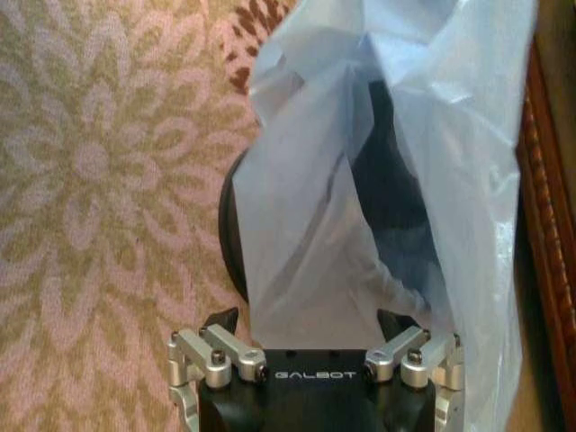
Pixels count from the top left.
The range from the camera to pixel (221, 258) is 42 cm.
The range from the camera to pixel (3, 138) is 32 cm.
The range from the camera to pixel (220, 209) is 42 cm.
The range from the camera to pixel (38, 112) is 34 cm.
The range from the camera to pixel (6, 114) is 33 cm.
